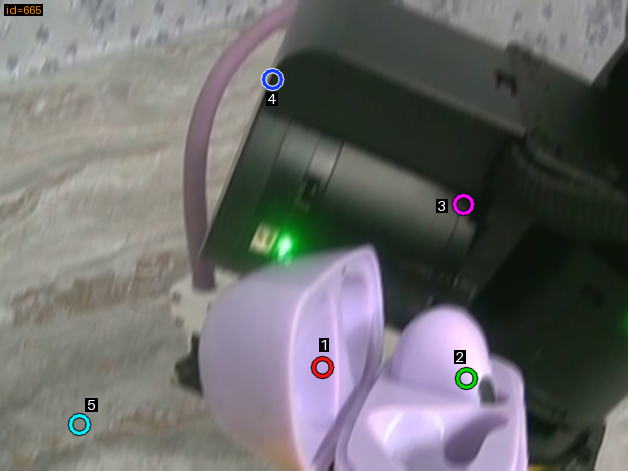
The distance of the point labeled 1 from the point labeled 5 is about 30.7 cm.
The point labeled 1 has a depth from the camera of 7.4 cm.
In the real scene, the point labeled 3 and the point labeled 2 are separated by 7.0 cm, point to point.
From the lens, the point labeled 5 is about 34.8 cm away.
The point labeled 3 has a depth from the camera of 13.8 cm.
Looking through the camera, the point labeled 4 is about 13.2 cm away.
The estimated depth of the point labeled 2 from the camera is 7.4 cm.
